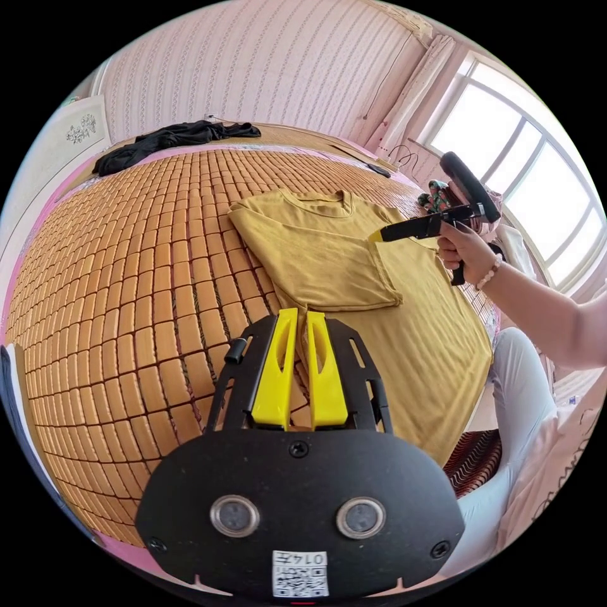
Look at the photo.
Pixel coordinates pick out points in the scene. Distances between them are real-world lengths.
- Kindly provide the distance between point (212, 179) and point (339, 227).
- 33.8 cm
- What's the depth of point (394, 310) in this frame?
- 28.6 cm
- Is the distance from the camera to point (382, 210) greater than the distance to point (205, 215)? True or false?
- true
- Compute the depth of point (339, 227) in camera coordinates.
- 36.0 cm
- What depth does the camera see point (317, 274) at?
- 26.9 cm
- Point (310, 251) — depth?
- 29.2 cm
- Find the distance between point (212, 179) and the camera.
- 33.7 cm
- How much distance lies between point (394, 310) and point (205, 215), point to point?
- 37.5 cm
